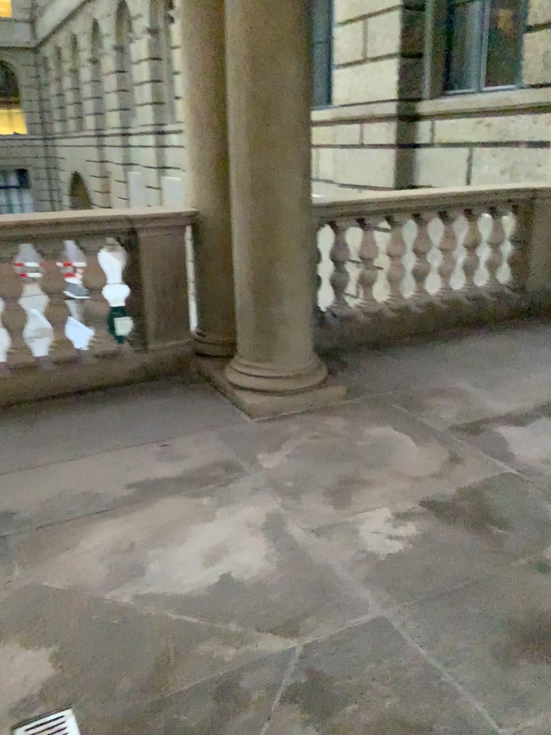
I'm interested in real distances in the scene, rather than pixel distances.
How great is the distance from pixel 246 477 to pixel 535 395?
1752 millimetres

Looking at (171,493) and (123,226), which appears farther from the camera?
(123,226)

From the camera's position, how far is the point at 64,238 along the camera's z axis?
3610mm

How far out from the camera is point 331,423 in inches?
131

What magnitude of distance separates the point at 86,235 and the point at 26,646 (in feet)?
7.63

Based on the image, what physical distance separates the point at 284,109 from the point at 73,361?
180 centimetres

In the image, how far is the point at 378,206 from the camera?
4.43m

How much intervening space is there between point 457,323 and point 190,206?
219cm

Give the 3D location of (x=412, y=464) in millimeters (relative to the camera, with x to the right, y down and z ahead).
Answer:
(603, 425, 2930)

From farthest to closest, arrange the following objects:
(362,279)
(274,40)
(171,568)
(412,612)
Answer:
(362,279)
(274,40)
(171,568)
(412,612)

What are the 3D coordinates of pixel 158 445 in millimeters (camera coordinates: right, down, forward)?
(-550, 368, 3147)

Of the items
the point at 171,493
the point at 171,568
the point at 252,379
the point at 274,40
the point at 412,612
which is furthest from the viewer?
the point at 252,379

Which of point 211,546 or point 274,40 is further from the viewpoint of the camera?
point 274,40

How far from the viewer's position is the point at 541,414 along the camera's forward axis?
11.1 ft

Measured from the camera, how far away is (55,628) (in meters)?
1.99

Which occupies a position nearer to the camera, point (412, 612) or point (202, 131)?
point (412, 612)

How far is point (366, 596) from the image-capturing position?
2.10 m

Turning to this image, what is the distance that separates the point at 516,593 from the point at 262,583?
80 cm

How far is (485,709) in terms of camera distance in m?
1.68

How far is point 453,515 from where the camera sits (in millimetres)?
2532

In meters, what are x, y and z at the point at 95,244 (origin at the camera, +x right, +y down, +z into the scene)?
(-1.00, -0.68, 3.70)

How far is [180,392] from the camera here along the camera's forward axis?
3.77 meters

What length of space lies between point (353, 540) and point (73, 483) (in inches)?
47.7
